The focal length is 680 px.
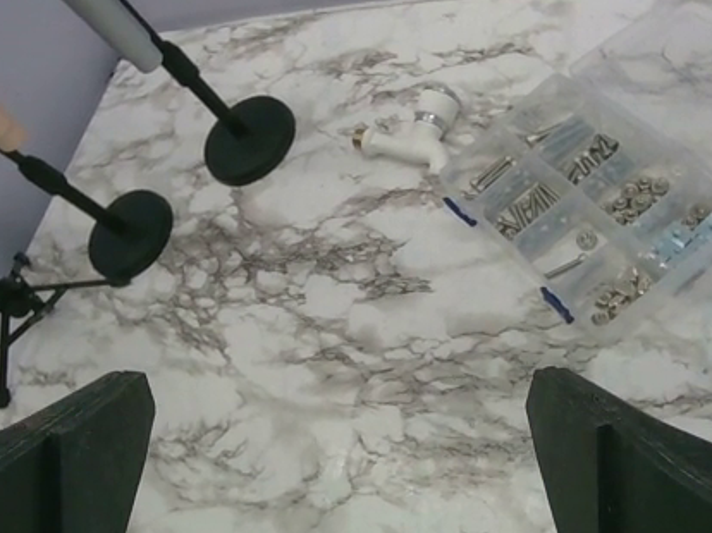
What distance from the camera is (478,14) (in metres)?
0.683

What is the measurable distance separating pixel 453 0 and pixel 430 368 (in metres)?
0.399

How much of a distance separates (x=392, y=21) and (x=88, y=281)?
0.440 m

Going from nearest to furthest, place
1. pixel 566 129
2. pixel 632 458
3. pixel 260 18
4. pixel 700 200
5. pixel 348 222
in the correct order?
pixel 632 458
pixel 700 200
pixel 566 129
pixel 348 222
pixel 260 18

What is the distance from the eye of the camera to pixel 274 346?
2.000ft

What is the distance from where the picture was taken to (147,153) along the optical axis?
820mm

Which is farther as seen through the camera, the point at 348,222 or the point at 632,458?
the point at 348,222

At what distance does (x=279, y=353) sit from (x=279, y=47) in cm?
38.7

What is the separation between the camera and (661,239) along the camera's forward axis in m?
0.486

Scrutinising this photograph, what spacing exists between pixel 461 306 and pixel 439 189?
0.119m

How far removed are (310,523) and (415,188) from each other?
0.303 meters

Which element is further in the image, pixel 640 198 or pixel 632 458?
pixel 640 198

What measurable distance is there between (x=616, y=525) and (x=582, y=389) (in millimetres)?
29

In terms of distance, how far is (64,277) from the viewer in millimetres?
783

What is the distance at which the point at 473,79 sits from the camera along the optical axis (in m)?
0.648

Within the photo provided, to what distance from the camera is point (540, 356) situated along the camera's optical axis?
1.636ft

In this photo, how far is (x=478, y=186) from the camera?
1.909 ft

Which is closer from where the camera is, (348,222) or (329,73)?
(348,222)

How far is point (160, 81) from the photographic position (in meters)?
0.874

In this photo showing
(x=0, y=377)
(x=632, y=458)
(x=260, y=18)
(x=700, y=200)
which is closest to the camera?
(x=632, y=458)

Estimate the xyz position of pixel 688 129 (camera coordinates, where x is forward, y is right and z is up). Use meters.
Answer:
(0.527, 0.261, 0.107)

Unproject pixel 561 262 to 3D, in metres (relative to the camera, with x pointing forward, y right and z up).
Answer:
(0.503, 0.154, 0.003)

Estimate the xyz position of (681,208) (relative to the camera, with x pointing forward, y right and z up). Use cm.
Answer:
(49.2, 23.9, 4.2)
